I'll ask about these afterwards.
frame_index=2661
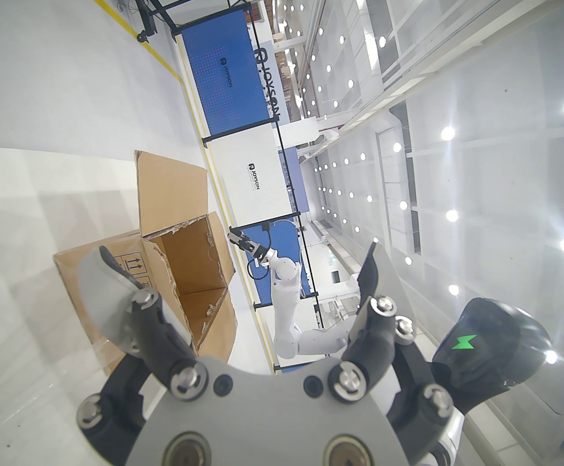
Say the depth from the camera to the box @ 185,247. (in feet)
2.0 ft
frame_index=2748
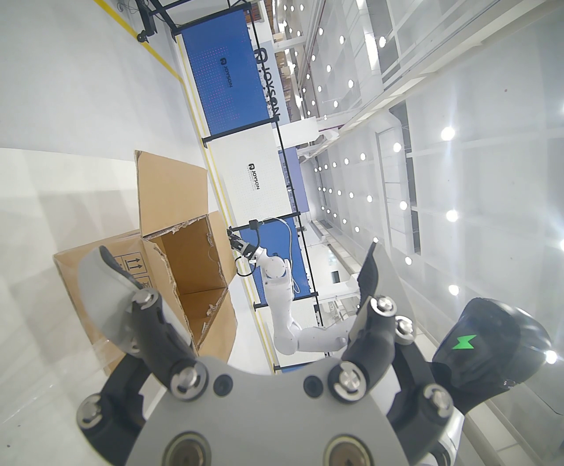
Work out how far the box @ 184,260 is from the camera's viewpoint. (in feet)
2.0 ft
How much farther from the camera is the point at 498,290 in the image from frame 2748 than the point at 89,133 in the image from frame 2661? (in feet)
7.4 ft
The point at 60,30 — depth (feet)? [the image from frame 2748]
3.3 ft
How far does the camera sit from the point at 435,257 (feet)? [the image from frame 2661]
15.3 ft
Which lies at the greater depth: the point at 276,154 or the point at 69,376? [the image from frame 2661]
the point at 276,154
